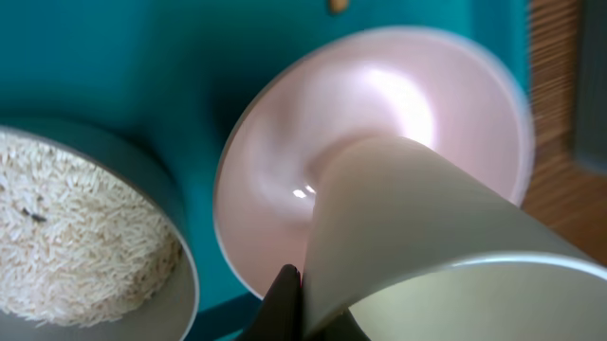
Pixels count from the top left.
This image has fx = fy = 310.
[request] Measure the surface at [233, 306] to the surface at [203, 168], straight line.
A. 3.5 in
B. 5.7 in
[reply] A
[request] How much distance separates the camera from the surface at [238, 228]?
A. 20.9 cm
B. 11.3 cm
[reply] B
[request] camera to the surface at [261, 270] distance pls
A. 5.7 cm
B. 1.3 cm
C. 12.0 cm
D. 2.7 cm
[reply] C
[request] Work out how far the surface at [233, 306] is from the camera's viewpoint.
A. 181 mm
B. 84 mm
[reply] A
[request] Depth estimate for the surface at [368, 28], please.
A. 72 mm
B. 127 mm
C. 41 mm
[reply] B
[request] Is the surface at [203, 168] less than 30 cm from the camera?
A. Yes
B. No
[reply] A
